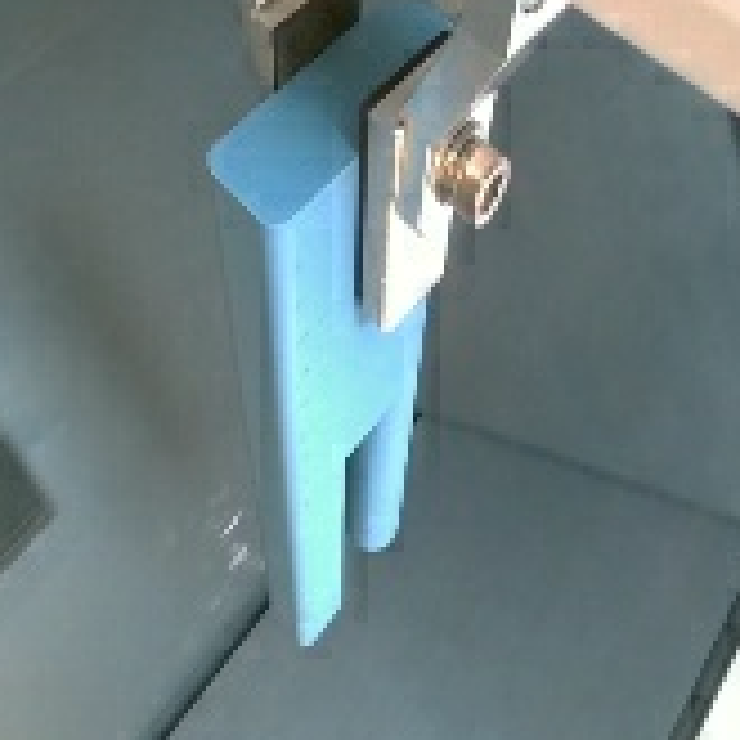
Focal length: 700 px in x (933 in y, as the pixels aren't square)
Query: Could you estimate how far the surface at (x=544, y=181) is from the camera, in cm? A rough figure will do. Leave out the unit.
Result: 40
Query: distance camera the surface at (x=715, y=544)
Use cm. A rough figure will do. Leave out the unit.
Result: 45
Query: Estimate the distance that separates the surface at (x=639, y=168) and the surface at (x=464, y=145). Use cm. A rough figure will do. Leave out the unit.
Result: 30
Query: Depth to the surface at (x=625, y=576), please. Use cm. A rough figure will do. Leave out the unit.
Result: 44
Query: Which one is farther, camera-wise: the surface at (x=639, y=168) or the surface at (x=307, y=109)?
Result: surface at (x=639, y=168)
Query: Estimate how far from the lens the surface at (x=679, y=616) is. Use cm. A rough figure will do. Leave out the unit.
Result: 43
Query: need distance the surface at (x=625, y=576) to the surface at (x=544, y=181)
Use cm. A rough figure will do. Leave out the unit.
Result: 19
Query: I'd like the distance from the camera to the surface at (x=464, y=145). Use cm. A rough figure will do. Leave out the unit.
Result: 12
